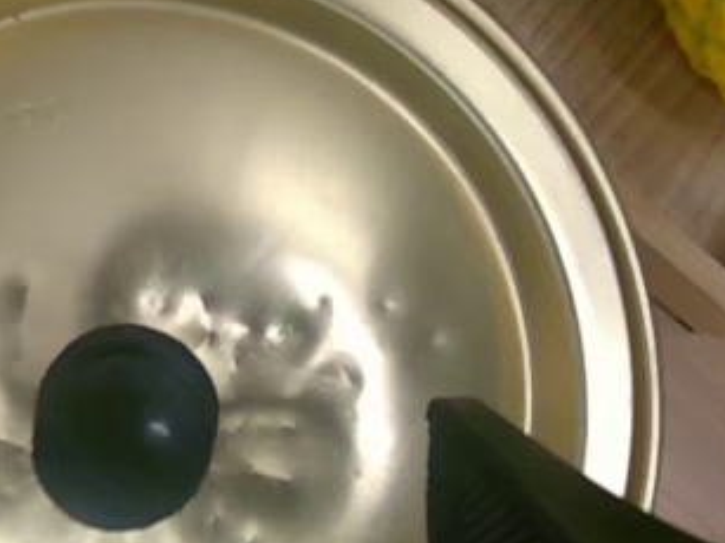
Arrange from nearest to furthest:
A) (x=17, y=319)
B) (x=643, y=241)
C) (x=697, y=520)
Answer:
(x=17, y=319) < (x=643, y=241) < (x=697, y=520)

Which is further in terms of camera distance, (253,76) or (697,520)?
(697,520)

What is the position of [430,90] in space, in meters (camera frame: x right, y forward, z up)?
(0.011, 0.154, 0.030)

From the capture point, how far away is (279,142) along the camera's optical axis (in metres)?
0.15

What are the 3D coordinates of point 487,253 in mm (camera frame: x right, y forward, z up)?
(21, 157, 3)

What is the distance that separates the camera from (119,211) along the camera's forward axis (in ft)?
0.47

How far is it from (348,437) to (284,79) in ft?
0.20

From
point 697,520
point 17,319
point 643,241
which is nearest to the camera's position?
point 17,319

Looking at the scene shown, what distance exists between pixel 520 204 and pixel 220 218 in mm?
50

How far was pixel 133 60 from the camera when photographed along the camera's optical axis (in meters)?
0.15

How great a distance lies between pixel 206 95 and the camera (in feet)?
0.48

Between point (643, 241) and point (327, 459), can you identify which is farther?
point (643, 241)

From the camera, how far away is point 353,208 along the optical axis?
5.97 inches

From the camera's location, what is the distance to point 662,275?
9.06 inches

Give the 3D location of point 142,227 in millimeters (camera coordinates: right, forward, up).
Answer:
(-35, 144, 7)

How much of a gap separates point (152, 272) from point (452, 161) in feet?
0.17

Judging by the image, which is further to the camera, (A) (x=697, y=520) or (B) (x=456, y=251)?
(A) (x=697, y=520)

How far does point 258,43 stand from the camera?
15.0cm

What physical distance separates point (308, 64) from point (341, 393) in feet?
0.18

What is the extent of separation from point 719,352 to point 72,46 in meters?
0.18

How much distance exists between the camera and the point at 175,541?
0.14 metres

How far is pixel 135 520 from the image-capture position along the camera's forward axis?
0.391 ft

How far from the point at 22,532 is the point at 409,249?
0.08 meters
